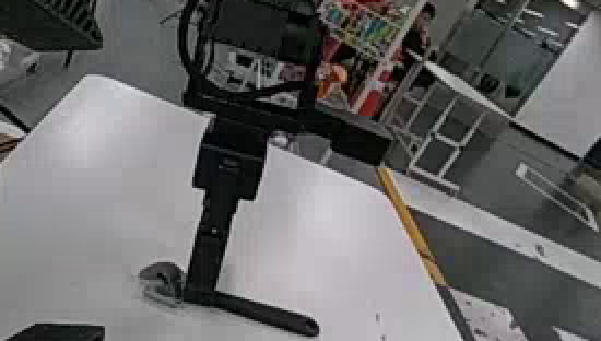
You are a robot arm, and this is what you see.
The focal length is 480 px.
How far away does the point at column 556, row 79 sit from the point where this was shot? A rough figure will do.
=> Around 611 centimetres.
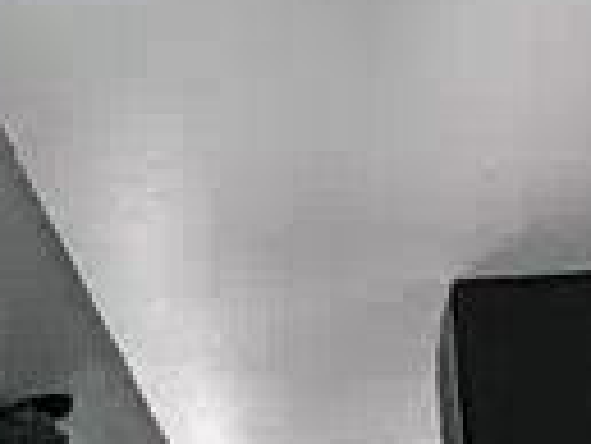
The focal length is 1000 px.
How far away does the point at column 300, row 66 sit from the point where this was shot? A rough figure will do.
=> Around 40 centimetres.
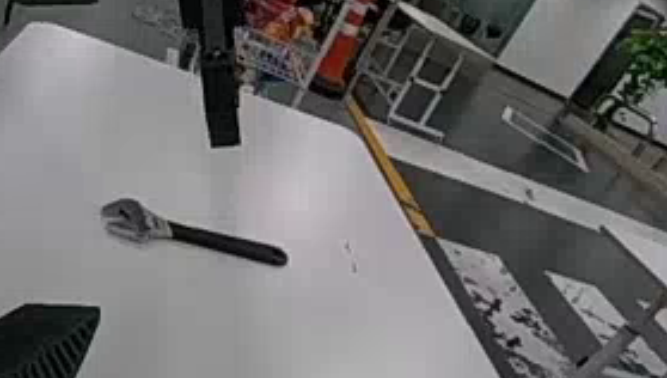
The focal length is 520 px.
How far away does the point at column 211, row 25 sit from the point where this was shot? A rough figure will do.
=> Around 41 centimetres.
